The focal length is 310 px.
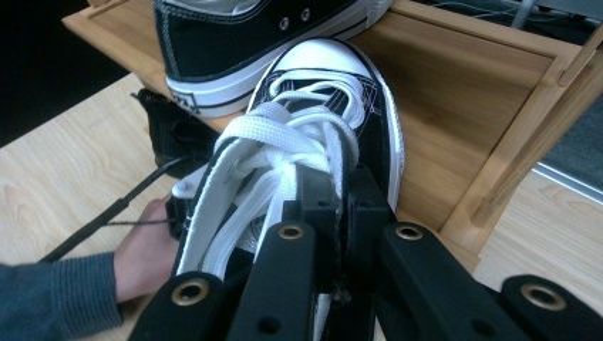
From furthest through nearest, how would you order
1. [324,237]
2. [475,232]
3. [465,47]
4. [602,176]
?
[602,176]
[465,47]
[475,232]
[324,237]

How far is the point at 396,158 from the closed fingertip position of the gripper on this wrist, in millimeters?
44

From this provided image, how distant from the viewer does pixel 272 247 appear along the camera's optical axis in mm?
69

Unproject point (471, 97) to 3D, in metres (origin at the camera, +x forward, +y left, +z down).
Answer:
(0.221, -0.123, -0.053)

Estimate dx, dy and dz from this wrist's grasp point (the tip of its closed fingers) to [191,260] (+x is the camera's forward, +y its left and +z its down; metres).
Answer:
(0.009, 0.052, 0.027)

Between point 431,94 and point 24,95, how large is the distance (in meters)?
0.66

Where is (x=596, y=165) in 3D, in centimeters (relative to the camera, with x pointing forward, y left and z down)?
(105.2, -101.6, -1.9)

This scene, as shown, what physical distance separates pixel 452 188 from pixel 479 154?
0.03m

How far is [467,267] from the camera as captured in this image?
0.14m

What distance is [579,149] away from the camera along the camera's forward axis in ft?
3.59

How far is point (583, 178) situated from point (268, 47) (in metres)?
1.27

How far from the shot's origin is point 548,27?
4.879 feet

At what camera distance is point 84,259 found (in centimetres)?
28.4

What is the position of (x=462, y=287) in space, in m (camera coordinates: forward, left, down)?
(0.056, -0.030, 0.022)

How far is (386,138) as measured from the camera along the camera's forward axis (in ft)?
0.45

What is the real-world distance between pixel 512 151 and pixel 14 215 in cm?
58.9

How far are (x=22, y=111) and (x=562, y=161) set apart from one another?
1.51 m

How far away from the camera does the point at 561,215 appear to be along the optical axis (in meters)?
0.35

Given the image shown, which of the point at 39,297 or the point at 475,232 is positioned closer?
the point at 475,232

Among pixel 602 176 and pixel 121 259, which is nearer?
pixel 121 259

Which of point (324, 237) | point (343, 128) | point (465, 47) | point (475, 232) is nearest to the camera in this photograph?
point (324, 237)

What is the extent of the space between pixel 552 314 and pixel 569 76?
22.7 centimetres

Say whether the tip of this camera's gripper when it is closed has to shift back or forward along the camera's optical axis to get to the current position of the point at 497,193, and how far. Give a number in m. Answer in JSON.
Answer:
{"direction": "forward", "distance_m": 0.024}

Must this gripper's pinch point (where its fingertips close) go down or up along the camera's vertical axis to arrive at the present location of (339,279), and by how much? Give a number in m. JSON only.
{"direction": "down", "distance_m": 0.023}

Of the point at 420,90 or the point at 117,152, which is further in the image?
the point at 117,152

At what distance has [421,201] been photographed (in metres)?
0.17

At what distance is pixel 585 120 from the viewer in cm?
117.1
